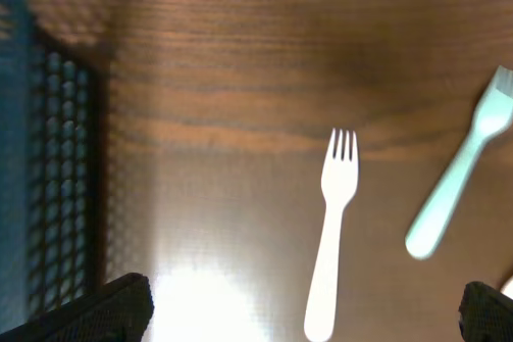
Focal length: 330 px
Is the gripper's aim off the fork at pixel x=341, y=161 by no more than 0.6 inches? nope
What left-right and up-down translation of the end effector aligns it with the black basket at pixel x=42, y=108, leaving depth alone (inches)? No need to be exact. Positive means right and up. -6, 1
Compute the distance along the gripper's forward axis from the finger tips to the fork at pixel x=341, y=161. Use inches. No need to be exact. 6
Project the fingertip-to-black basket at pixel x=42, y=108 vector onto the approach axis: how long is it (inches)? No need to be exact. 4
